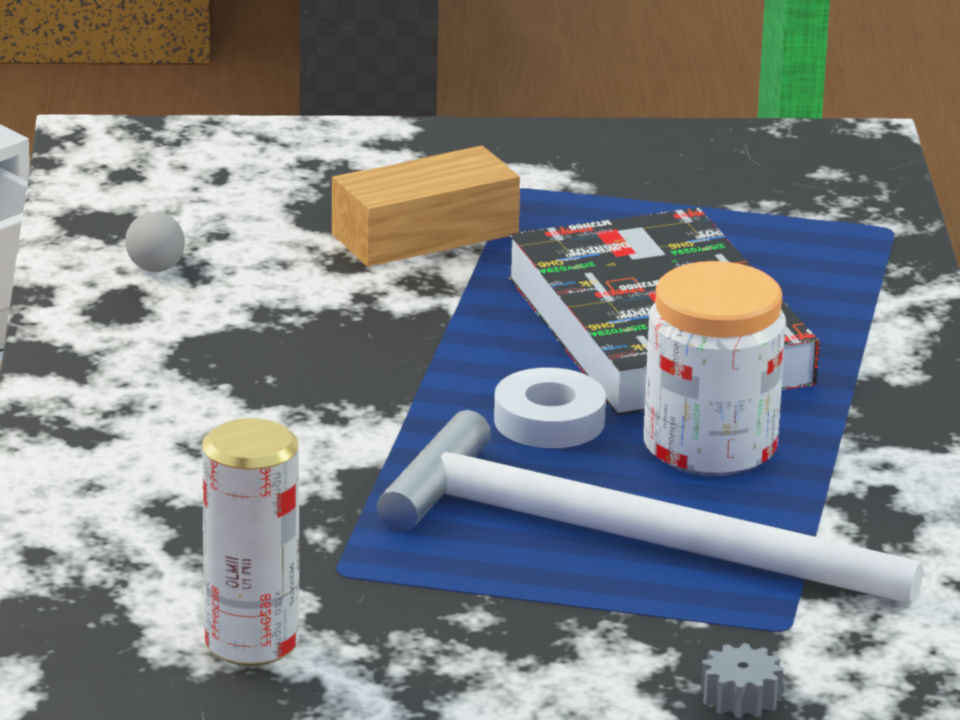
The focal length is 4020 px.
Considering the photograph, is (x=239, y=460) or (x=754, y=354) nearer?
(x=239, y=460)

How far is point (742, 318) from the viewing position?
7.869ft

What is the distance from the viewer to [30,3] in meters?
4.80

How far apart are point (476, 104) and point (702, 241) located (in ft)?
6.98

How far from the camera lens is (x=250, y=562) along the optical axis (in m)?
2.21

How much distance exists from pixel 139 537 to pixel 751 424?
1.233 feet

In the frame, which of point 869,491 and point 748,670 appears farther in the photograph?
point 869,491

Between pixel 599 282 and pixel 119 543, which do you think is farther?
pixel 599 282

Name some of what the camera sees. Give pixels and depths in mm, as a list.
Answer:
- block (425, 205): 2689 mm

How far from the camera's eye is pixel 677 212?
269.8 centimetres

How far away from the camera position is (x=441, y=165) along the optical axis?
8.954ft

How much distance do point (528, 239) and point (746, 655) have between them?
501 mm

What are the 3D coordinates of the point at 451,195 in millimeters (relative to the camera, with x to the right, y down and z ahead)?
(-19, -110, 2696)

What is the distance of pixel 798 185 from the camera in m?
2.82

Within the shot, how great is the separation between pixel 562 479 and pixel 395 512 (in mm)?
102

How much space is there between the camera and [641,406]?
8.268ft

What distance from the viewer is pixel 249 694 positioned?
2.23 metres

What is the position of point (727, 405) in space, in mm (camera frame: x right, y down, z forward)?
(149, 27, 2420)
